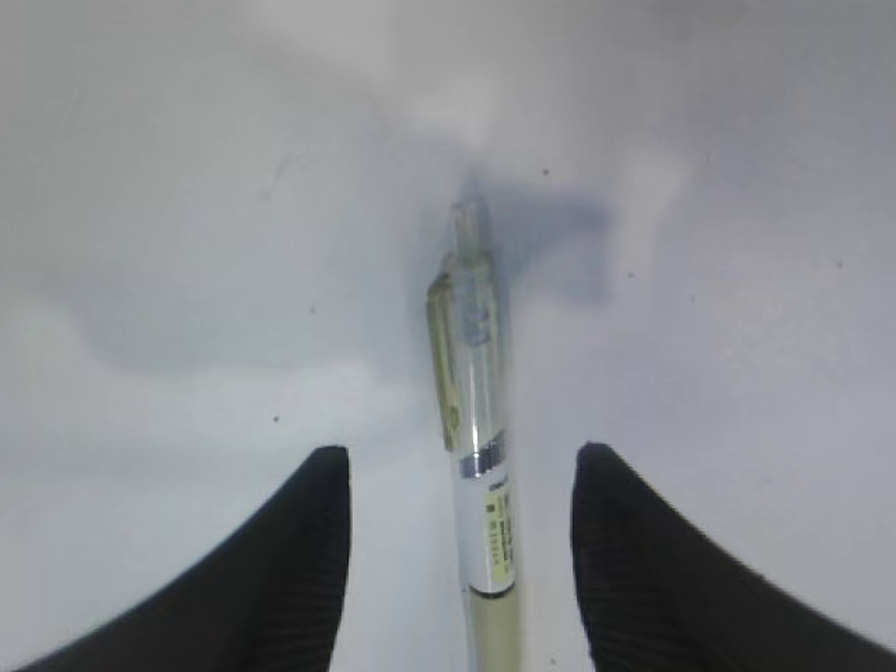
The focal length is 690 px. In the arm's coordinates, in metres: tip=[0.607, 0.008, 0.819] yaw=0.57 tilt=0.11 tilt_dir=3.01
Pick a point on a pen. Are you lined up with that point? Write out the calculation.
Pen: at (462, 297)
Where the gripper would land: (472, 409)
Gap right in the image: about -0.003 m
Gap up in the image: about 0.027 m
Image right, in the arm's axes = (cos(yaw), sin(yaw)) = (cos(0.57), sin(0.57)) = (0.842, 0.540)
Image up, in the arm's axes = (-sin(yaw), cos(yaw)) = (-0.540, 0.842)
Move = gap right * image right + gap up * image up = -0.003 * (0.842, 0.540) + 0.027 * (-0.540, 0.842) = (-0.017, 0.021) m
New position = tip + move = (0.607, 0.008) + (-0.017, 0.021) = (0.590, 0.029) m
Distance to move = sqrt((-0.017)^2 + 0.021^2) = 0.027 m
Lined up (within 0.02 m)? 0.027 >= 0.02, so no
